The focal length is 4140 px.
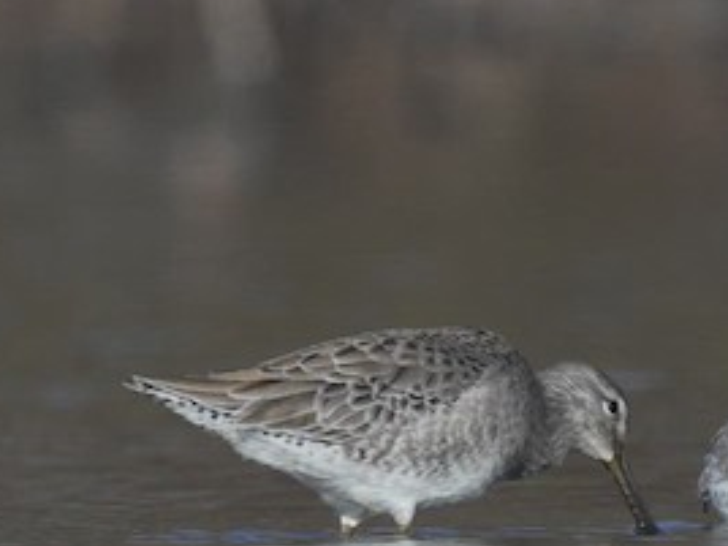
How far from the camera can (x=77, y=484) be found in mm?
14602

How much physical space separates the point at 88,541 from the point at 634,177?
1097 centimetres

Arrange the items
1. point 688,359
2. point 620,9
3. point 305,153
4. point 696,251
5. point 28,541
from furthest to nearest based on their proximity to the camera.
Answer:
point 620,9
point 305,153
point 696,251
point 688,359
point 28,541

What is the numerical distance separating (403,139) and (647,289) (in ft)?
19.7

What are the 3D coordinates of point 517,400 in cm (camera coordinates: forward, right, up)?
(1414, 52, -44)

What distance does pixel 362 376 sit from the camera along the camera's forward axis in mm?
14059

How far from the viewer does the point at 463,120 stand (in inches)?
1040

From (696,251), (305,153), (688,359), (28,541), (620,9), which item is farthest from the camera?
(620,9)

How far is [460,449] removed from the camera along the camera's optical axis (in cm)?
1393

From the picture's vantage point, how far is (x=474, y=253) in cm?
2097

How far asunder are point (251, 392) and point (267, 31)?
1563 centimetres

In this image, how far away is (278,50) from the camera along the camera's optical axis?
1175 inches

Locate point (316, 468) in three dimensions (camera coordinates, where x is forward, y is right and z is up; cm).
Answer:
(1383, -16, -65)

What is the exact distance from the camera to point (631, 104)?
1067 inches

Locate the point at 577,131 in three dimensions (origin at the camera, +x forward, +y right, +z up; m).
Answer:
(26.03, 1.34, 0.89)

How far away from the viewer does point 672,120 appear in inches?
1031

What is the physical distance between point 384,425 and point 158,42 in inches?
672

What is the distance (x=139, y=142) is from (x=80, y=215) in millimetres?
3406

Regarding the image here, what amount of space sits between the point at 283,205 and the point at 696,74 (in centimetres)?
608

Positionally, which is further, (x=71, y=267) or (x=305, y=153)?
(x=305, y=153)

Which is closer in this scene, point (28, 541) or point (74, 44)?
point (28, 541)

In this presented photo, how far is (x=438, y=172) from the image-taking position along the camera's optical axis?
24167 mm
